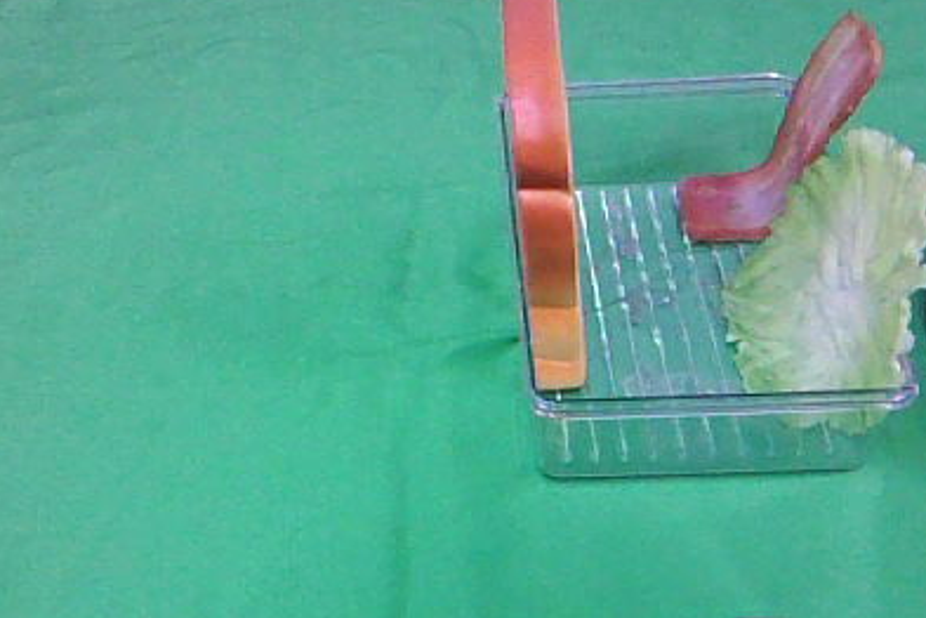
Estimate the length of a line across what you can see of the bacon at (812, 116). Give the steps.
Actual span ≈ 10.6 cm
Endpoints: (696, 238), (879, 48)
Apparent span = √((879 − 696)² + (238 − 48)²) = 264 px
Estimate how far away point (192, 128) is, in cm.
59.6
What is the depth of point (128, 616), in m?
0.411
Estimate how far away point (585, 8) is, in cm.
65.4
